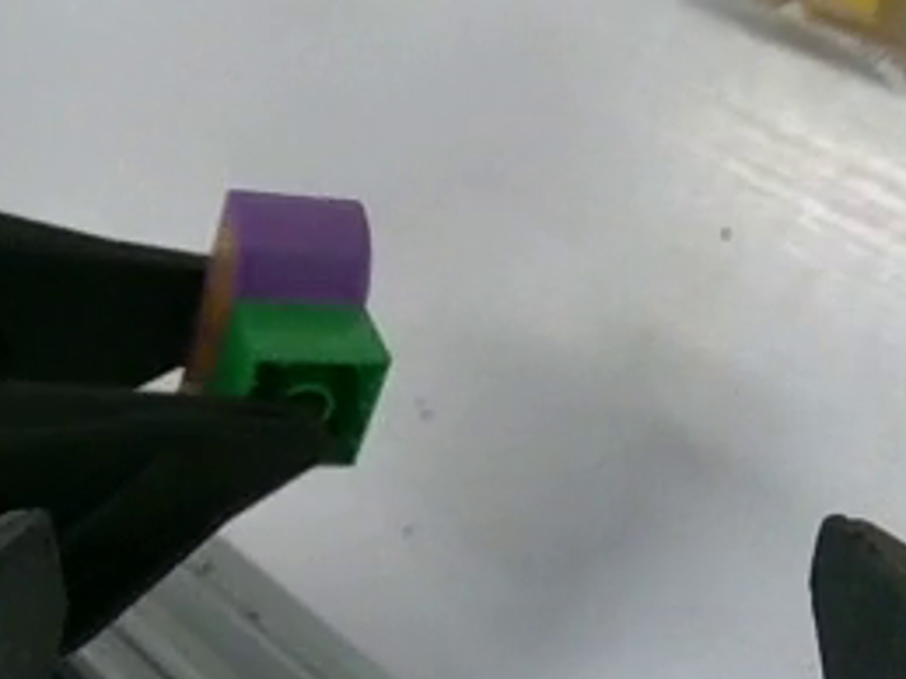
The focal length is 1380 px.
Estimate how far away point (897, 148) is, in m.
0.365
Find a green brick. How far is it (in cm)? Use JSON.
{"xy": [295, 355], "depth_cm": 28.2}
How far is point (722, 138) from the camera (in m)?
0.395
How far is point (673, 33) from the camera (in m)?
0.407
